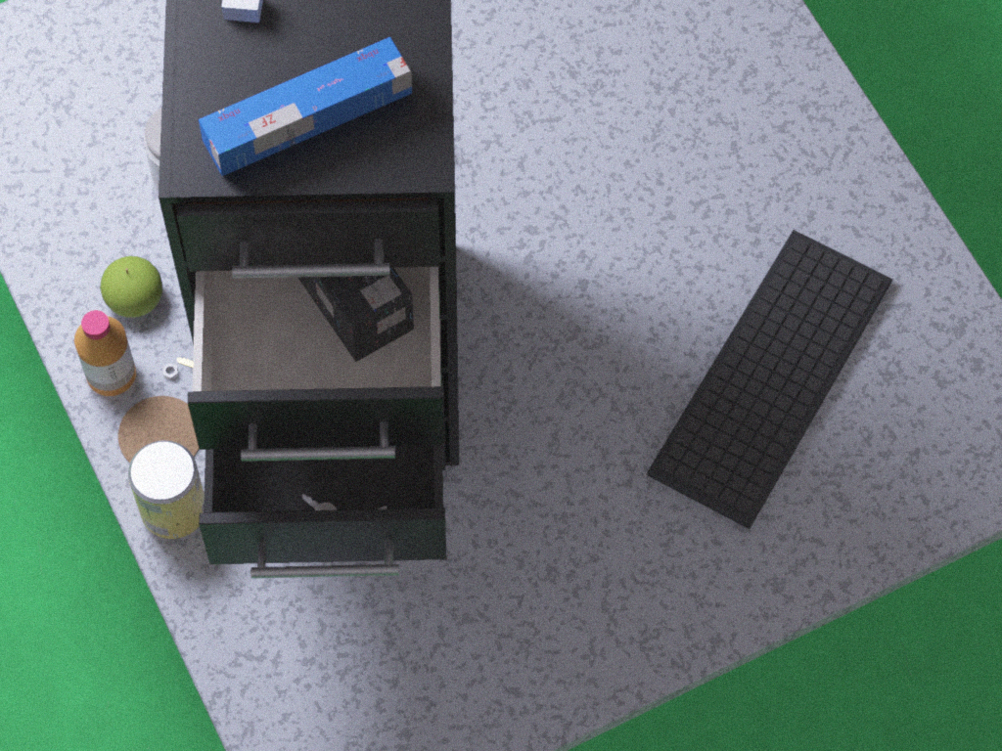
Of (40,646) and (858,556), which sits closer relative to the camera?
(858,556)

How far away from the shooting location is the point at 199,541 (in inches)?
105.70

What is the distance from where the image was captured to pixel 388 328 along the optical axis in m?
2.341

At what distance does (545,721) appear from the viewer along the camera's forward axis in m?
2.600

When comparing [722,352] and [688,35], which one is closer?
[722,352]

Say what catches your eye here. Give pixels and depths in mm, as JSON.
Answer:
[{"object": "keyboard", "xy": [769, 378], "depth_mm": 2761}, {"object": "coaster", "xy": [157, 425], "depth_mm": 2740}]

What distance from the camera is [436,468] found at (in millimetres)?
2354

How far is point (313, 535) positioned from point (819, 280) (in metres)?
0.775

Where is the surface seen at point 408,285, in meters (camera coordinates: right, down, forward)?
(-0.091, -0.089, 2.400)

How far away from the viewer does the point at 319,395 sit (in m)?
2.230

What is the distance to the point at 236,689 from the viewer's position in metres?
2.612

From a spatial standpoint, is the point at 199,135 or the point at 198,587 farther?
the point at 198,587

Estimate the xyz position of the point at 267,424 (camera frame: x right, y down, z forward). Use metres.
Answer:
(-0.218, 0.046, 2.274)

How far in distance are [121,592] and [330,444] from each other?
1076mm

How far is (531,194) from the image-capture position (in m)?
2.878

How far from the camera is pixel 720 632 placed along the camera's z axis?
8.678ft

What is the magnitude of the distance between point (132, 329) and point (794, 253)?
77.1cm

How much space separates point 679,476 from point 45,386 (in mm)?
1124
